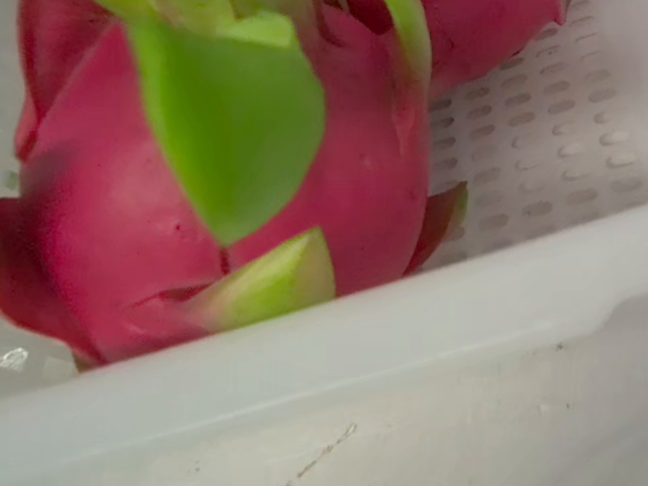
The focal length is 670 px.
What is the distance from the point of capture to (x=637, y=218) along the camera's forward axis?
98 millimetres

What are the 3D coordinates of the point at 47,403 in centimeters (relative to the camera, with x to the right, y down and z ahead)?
(-4.4, 2.5, 14.1)

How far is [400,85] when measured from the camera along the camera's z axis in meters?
0.163

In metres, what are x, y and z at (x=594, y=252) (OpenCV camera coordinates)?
(0.042, 0.002, 0.099)

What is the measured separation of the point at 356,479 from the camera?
0.221 metres

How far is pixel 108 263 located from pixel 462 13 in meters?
0.115

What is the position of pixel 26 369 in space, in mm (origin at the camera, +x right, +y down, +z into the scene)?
(-82, 33, 244)

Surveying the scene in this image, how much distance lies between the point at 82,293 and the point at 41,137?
0.034 meters

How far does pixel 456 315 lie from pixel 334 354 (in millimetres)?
21

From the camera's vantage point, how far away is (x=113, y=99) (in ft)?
0.539

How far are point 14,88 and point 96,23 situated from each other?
4.16 inches

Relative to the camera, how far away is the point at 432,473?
0.684ft

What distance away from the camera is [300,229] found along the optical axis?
0.151 m

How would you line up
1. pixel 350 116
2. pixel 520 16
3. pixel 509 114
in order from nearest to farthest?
pixel 350 116 → pixel 520 16 → pixel 509 114

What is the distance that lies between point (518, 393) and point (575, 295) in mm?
112

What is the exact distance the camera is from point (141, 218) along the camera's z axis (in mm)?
159

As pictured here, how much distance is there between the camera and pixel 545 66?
0.821ft

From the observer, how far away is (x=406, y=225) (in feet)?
0.568

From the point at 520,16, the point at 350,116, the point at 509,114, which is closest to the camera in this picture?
the point at 350,116

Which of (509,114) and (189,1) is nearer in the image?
(189,1)

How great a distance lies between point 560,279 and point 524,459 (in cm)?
11.0
